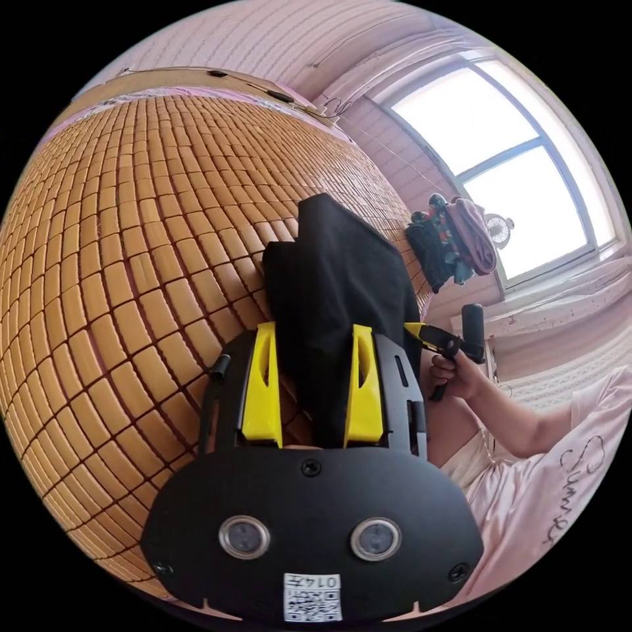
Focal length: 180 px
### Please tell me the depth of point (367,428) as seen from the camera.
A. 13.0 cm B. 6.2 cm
B

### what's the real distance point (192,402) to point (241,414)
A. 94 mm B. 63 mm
A

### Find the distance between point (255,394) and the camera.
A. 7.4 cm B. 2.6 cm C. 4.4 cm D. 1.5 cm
A

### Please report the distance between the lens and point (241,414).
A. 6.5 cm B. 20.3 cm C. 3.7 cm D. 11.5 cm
A

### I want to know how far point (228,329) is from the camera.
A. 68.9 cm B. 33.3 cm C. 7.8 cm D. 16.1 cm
D

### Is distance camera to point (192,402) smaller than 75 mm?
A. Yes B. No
B

